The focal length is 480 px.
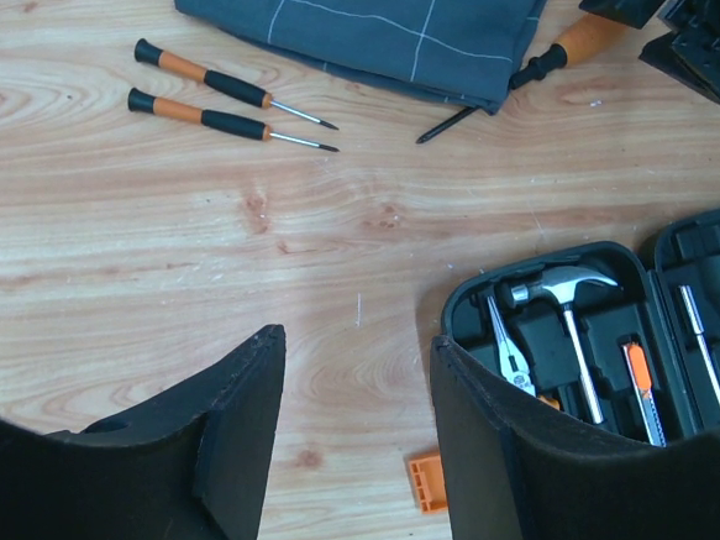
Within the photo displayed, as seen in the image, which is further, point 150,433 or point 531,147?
point 531,147

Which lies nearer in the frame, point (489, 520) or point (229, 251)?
point (489, 520)

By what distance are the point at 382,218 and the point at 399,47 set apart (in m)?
0.113

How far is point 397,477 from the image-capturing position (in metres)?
0.319

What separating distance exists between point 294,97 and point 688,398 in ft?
1.100

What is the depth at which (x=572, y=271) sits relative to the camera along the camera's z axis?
0.320 m

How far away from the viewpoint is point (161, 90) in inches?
13.11

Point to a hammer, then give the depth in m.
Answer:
(567, 283), 0.319 m

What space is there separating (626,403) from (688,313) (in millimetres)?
76

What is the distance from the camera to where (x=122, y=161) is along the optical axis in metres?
0.325

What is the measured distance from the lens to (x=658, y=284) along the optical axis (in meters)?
0.318

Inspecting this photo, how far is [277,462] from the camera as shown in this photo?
0.313 metres

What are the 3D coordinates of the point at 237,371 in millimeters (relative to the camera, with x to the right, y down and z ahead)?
(-27, 22, 104)

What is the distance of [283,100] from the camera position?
341mm

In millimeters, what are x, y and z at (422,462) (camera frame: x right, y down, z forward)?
(42, 127, 315)

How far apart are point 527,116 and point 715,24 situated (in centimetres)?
13.0

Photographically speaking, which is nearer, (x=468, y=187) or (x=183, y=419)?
(x=183, y=419)

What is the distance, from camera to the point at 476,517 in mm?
88
